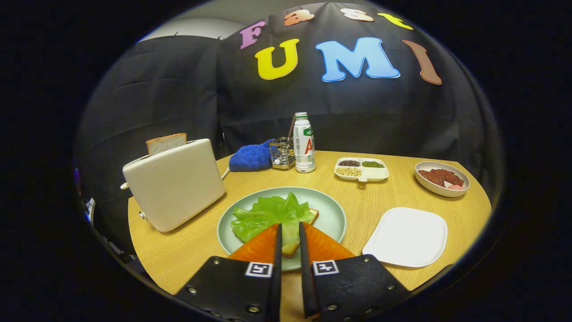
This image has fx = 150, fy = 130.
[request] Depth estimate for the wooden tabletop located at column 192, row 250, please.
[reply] 16.3 centimeters
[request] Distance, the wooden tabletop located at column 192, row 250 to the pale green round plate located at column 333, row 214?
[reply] 25.4 centimeters
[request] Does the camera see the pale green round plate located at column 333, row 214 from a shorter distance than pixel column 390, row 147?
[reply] Yes
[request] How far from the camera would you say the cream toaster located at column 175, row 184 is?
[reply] 21.1 centimeters
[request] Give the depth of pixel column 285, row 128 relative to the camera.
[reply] 74.1 centimeters
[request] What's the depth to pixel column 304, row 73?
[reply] 56.9 centimeters
